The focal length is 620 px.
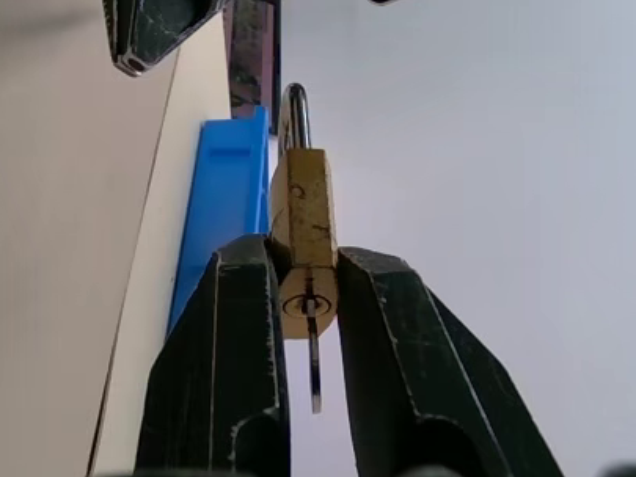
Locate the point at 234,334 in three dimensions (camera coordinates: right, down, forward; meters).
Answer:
(-0.009, 0.011, 0.069)

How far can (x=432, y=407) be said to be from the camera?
0.06 meters

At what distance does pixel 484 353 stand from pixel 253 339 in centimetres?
2.6

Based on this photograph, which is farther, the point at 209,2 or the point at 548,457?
the point at 209,2

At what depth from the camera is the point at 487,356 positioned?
7.2cm

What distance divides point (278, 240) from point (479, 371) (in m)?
0.04

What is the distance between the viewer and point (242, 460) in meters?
0.06

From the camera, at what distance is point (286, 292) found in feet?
0.32

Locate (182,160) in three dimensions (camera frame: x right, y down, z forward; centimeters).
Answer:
(-10.9, -6.3, 49.5)

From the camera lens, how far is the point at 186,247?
495mm

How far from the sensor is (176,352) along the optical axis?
68 mm

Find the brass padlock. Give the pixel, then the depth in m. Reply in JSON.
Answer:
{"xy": [305, 222], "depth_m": 0.101}

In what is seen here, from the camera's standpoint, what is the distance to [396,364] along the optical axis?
0.07 m

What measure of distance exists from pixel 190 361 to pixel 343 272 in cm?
3.6

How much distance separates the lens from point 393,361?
6.9 cm

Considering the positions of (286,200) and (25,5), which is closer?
(286,200)

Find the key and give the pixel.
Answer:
[313, 364]
